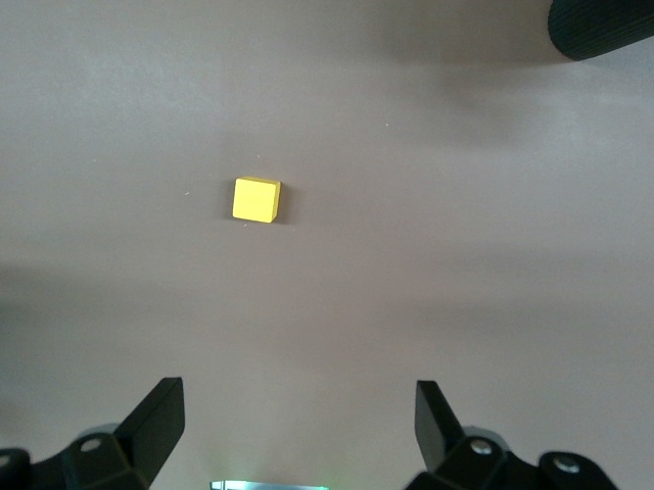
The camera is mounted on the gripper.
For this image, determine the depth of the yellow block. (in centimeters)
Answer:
49.0 cm
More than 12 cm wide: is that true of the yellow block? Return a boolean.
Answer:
false
